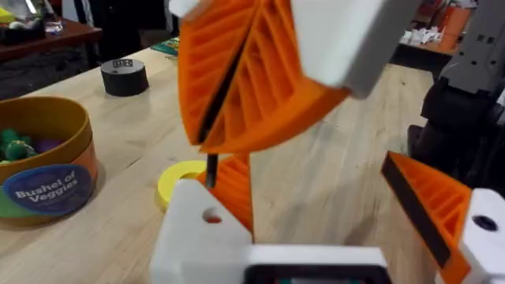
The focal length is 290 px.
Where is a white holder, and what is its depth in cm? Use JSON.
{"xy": [200, 232], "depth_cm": 9.9}
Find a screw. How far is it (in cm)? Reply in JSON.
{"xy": [211, 167], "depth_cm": 12.3}
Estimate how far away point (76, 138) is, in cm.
30.0
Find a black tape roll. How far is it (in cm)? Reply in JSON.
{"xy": [125, 76], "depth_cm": 56.3}
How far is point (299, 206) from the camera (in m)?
0.377
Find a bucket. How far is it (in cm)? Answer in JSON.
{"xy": [47, 161], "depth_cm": 27.8}
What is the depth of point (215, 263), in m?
0.084
